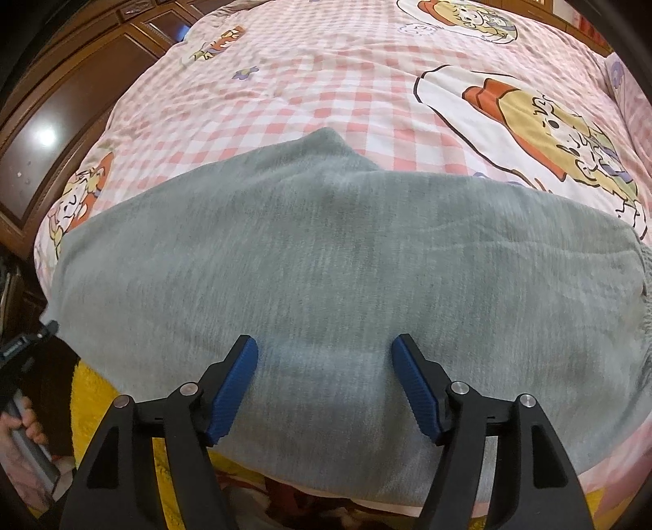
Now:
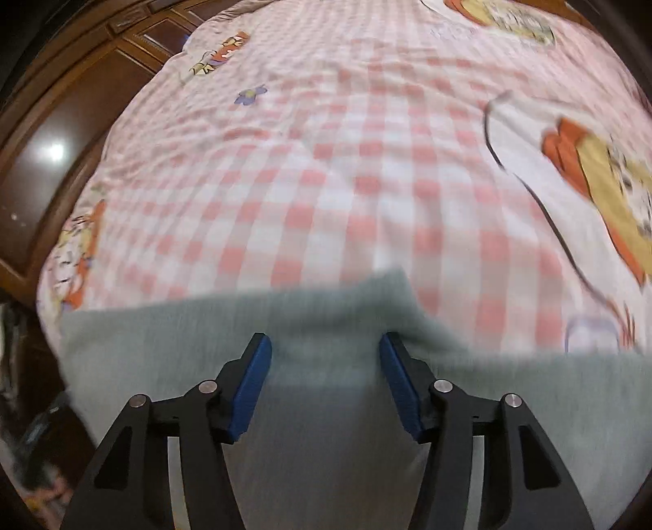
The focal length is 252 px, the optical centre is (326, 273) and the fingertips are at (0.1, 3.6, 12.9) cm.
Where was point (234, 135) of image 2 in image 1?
[232, 97]
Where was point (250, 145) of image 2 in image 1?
[244, 100]
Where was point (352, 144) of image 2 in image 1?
[315, 95]
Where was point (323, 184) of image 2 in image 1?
[293, 114]
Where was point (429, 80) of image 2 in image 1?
[382, 60]
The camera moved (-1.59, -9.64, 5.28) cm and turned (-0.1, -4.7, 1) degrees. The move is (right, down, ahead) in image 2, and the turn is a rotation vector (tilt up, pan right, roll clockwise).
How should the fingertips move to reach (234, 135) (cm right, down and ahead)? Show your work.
Same point in image 1: (232, 97)
Lens distortion: too large to triangulate
Depth ≈ 21.9 cm
Right of the camera ≈ -9.6 cm
Down from the camera ≈ -14.3 cm
From the fingertips = (right, down, depth) - fingertips = (-9.6, -14.3, 21.9) - (0.1, 3.6, 12.9) = (-9.7, -17.9, 9.0) cm
Would the fingertips close on that exact spot? no
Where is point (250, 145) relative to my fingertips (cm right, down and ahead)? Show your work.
Same point in image 1: (244, 100)
Lens distortion: too large to triangulate
Depth ≈ 20.1 cm
Right of the camera ≈ -7.0 cm
Down from the camera ≈ -11.8 cm
From the fingertips = (right, down, depth) - fingertips = (-7.0, -11.8, 20.1) - (0.1, 3.6, 12.9) = (-7.1, -15.4, 7.2) cm
Would the fingertips close on that exact spot? no
